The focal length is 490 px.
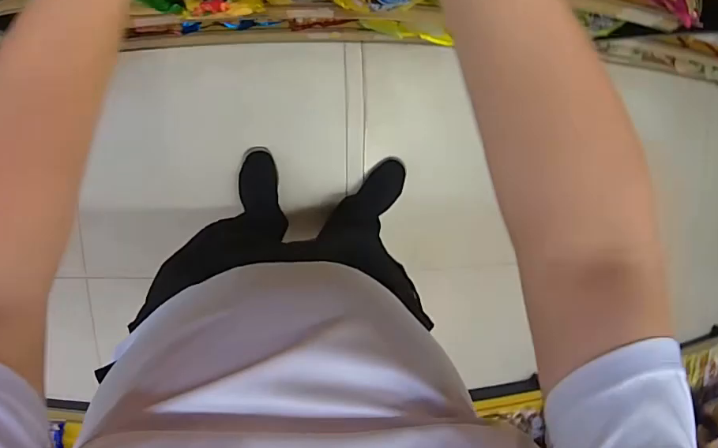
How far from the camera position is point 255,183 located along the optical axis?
4.317 ft

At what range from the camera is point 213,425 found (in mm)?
248

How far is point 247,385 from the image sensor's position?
0.914 feet

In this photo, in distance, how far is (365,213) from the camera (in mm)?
1314

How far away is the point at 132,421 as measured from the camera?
10.10 inches

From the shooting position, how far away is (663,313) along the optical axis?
0.250 metres
